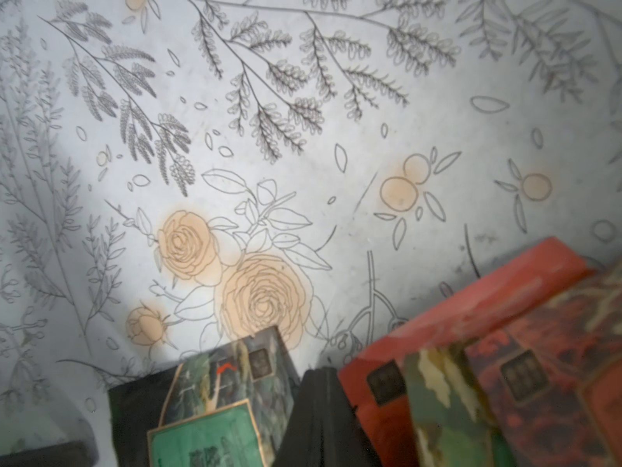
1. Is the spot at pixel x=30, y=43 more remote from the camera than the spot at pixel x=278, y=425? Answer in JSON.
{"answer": true}
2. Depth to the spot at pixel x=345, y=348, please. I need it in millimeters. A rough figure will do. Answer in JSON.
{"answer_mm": 96}
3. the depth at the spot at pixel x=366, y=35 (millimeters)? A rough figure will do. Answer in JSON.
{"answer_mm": 94}
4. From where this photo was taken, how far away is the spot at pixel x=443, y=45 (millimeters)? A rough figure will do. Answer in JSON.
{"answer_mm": 88}
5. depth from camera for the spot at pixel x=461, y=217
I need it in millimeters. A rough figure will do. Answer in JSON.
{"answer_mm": 86}
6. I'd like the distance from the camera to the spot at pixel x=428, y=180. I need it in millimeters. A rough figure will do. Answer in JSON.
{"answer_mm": 89}
